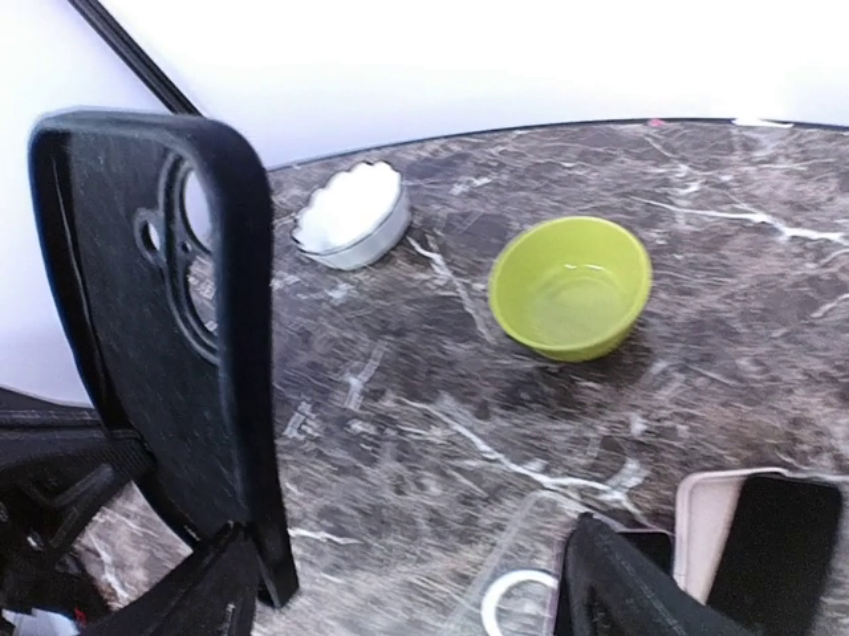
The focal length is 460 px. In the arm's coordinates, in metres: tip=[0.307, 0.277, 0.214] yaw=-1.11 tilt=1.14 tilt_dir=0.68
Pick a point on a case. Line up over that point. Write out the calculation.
Case: pixel (159, 330)
Spot straight below the gripper: (558, 580)
Offset right in the image ≈ -0.035 m
Offset up in the image ≈ 0.037 m
Image right, in the arm's axes = (cos(yaw), sin(yaw)) = (cos(-1.11), sin(-1.11)) = (0.445, -0.896)
Image up, in the arm's axes = (-sin(yaw), cos(yaw)) = (0.896, 0.445)
Move = offset right × image right + offset up × image up = -0.035 × (0.445, -0.896) + 0.037 × (0.896, 0.445) = (0.018, 0.048) m
New position = tip + move = (0.307, 0.277) + (0.018, 0.048) = (0.325, 0.325) m
Length of the move = √(0.018² + 0.048²) = 0.051 m
Lined up before the move (within 0.02 m)? 0.051 ≥ 0.02, so no
